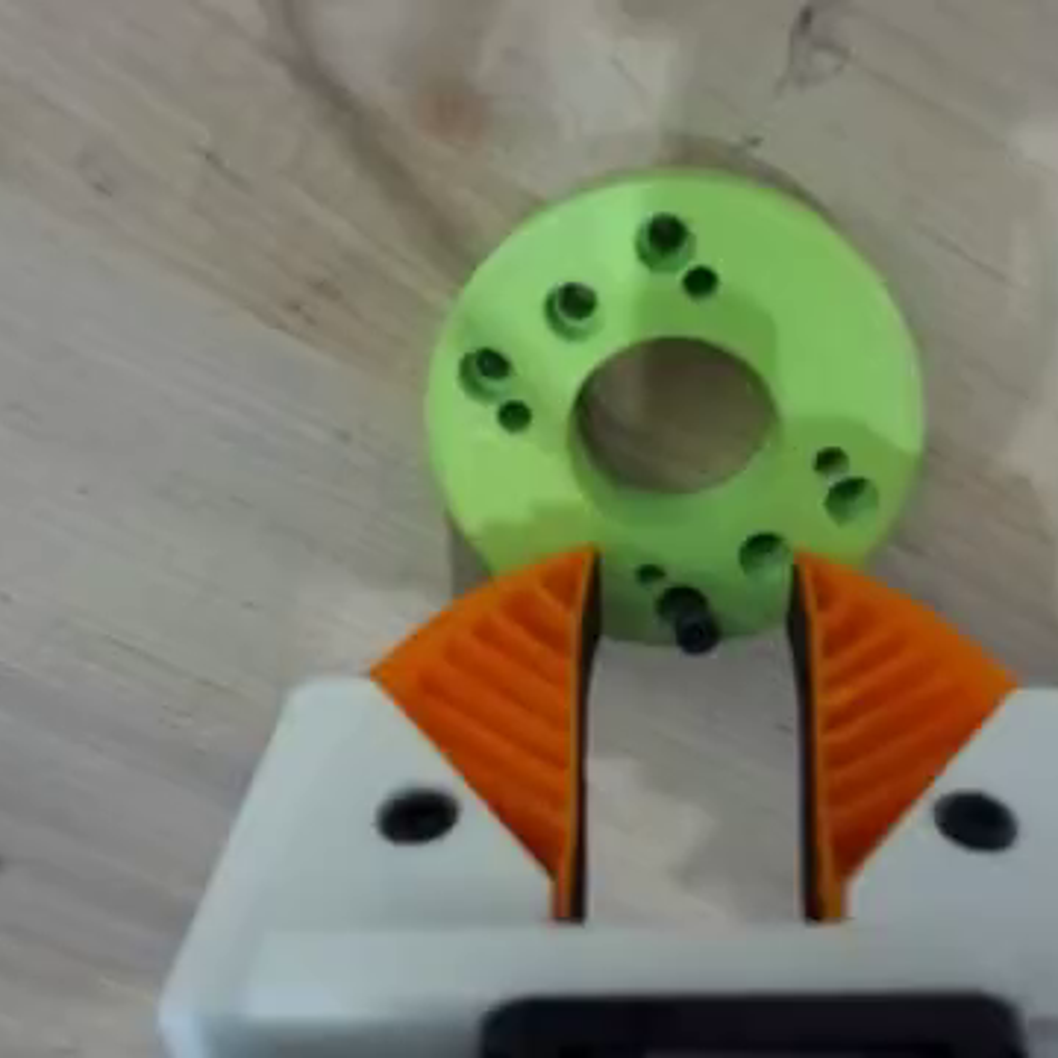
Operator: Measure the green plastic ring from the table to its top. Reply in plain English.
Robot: As it sits, the green plastic ring is 1.0 inches tall.
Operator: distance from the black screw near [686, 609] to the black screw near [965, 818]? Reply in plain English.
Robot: The straight-line distance between the black screw near [686, 609] and the black screw near [965, 818] is 4.3 inches.
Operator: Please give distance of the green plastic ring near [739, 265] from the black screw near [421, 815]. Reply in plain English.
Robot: The distance of the green plastic ring near [739, 265] from the black screw near [421, 815] is about 4.3 inches.
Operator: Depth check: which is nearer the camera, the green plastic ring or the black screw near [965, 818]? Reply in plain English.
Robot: Between the black screw near [965, 818] and the green plastic ring, the nearer to the camera turns out to be the black screw.
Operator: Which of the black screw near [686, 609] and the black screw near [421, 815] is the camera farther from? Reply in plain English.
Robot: When the black screw near [686, 609] and the black screw near [421, 815] are compared by camera distance, the farther is the black screw near [686, 609].
